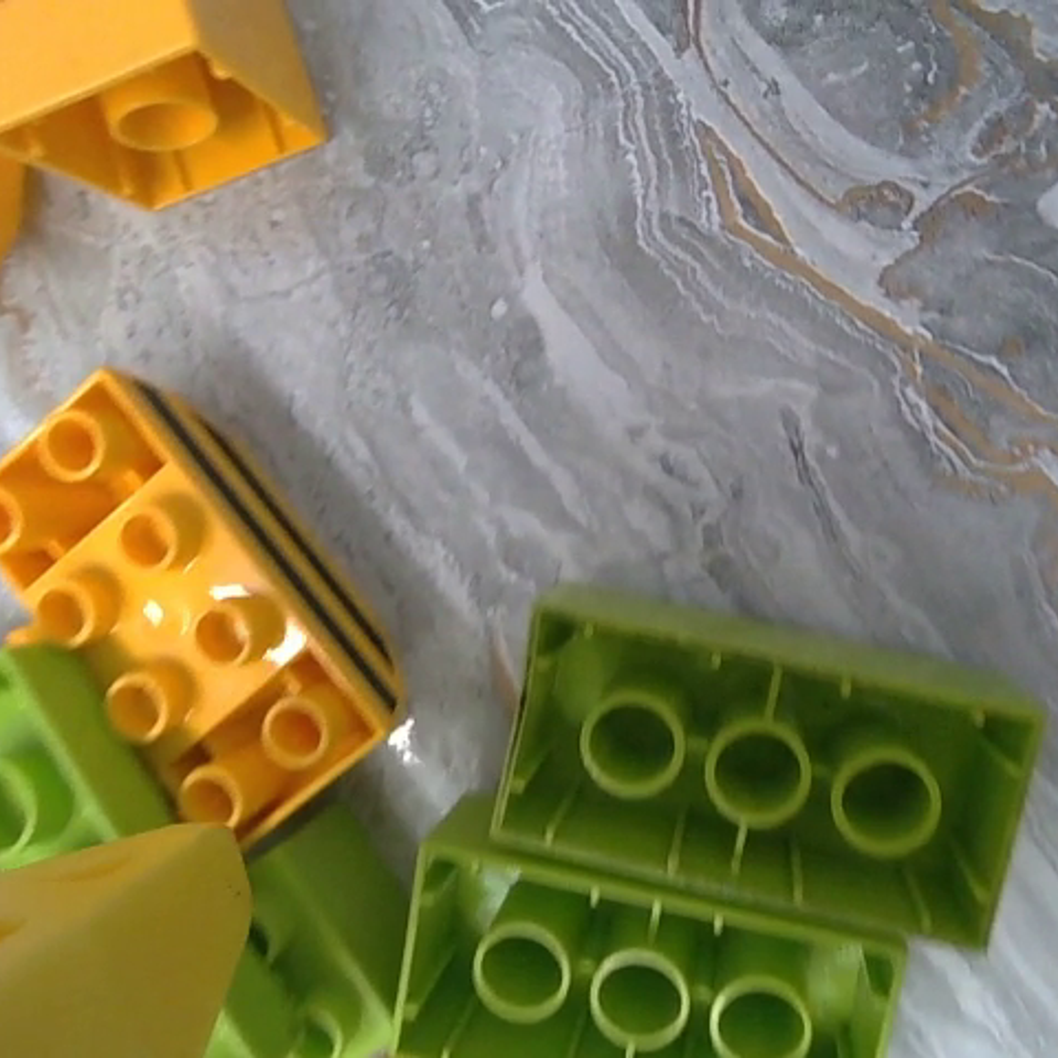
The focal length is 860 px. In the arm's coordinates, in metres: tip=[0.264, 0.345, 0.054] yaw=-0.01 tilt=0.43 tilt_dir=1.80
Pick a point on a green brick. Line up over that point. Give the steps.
Green brick: pixel (715, 754)
Going straight down, the gripper lands at: (684, 789)
Gap right in the picture: about 0.005 m
Gap up in the picture: about 0.006 m
Picture right, in the arm's axes = (cos(yaw), sin(yaw)) = (cos(-0.01), sin(-0.01)) = (1.000, -0.010)
Picture up, in the arm's axes = (-sin(yaw), cos(yaw)) = (0.010, 1.000)
Move = gap right * picture right + gap up * picture up = 0.005 * (1.000, -0.010) + 0.006 * (0.010, 1.000) = (0.005, 0.006) m
Target = tip + move = (0.264, 0.345) + (0.005, 0.006) = (0.269, 0.351) m
Distance to move = sqrt(0.005^2 + 0.006^2) = 0.008 m
Lined up to begin with (within 0.02 m)? 0.008 < 0.02, so yes
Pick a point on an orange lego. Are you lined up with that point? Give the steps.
Orange lego: pixel (148, 549)
Going straight down, the gripper lands at: (684, 789)
Gap right in the picture: about -0.072 m
Gap up in the picture: about 0.033 m
Picture right, in the arm's axes = (cos(yaw), sin(yaw)) = (cos(-0.01), sin(-0.01)) = (1.000, -0.010)
Picture up, in the arm's axes = (-sin(yaw), cos(yaw)) = (0.010, 1.000)
Move = gap right * picture right + gap up * picture up = -0.072 * (1.000, -0.010) + 0.033 * (0.010, 1.000) = (-0.072, 0.034) m
Target = tip + move = (0.264, 0.345) + (-0.072, 0.034) = (0.192, 0.379) m
Distance to move = sqrt((-0.072)^2 + 0.034^2) = 0.080 m
Lined up (within 0.02 m)? 0.080 >= 0.02, so no
